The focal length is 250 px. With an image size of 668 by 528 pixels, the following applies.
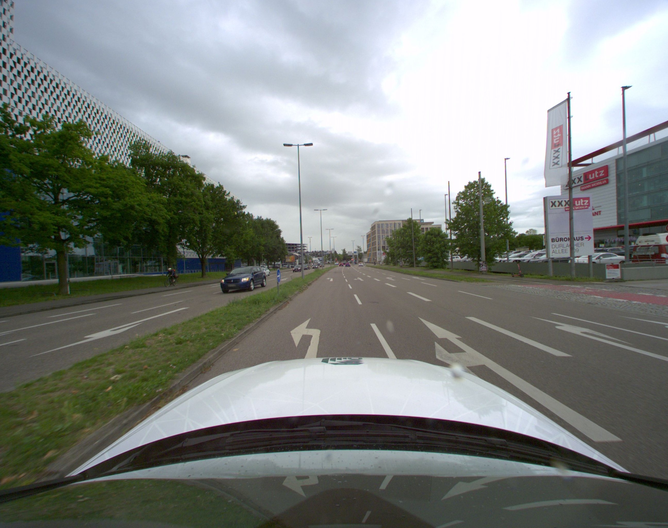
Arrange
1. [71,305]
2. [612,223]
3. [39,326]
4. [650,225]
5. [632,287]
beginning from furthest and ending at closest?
1. [612,223]
2. [650,225]
3. [71,305]
4. [632,287]
5. [39,326]

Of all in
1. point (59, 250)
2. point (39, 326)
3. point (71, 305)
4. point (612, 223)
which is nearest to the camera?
point (39, 326)

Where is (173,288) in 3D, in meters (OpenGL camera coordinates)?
(-14.71, -2.29, -22.23)

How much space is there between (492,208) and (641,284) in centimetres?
1370

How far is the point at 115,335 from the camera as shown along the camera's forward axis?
5624 millimetres

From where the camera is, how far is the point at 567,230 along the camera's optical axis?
56.2ft

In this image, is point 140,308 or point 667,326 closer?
point 667,326

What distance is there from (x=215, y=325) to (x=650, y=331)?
961 centimetres

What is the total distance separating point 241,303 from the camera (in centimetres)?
876

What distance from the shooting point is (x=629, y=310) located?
7.95 metres

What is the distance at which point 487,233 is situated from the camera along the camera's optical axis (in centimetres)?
2853

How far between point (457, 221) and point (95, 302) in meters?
30.5

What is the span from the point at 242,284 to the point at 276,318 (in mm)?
8754

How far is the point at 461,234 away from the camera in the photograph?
27.0 meters

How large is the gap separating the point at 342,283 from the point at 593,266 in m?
20.9

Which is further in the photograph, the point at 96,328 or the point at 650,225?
the point at 650,225

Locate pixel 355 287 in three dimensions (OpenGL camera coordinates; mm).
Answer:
(1032, -1549, -15697)

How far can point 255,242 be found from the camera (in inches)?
2508

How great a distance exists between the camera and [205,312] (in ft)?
26.8

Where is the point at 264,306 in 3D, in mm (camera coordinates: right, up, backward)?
(-2329, -1353, -7869)

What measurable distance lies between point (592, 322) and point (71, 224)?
86.2ft

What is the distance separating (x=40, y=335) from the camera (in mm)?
6226

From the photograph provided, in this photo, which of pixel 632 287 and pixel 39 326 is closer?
pixel 39 326
